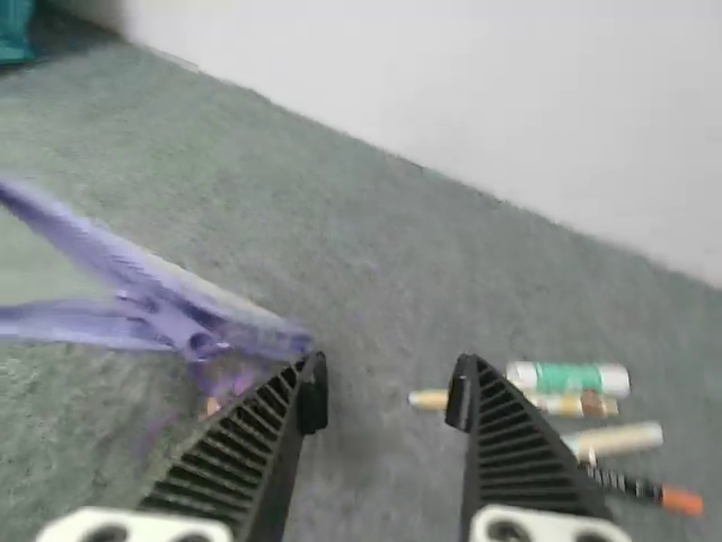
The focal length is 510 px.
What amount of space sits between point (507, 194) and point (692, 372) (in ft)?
0.720

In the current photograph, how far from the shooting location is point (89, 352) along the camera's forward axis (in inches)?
12.29

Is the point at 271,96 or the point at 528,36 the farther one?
the point at 271,96

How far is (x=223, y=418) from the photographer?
9.8 centimetres

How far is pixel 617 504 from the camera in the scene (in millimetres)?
301

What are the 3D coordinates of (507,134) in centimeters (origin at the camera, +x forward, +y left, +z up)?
(47.7, -12.7, 12.8)

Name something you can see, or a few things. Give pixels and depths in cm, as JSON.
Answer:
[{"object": "pale wall", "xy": [452, 69], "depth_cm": 46.1}, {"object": "black-and-orange pen", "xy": [639, 492], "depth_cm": 30.7}, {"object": "green-labelled glue stick", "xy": [569, 378], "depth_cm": 34.6}]

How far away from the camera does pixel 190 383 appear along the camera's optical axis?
30.9 centimetres

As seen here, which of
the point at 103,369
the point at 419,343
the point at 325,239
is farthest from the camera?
the point at 325,239

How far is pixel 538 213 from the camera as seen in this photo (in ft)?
1.597

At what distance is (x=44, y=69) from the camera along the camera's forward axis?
0.508m

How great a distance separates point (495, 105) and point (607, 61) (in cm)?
9.5

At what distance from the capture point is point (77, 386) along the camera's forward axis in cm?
29.7

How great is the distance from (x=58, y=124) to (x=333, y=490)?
15.71 inches

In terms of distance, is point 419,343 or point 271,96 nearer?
point 419,343

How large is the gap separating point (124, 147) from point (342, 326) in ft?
0.861

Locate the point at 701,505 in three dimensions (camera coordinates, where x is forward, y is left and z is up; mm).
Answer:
(308, -200, -142)

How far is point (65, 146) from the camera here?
1.431 ft
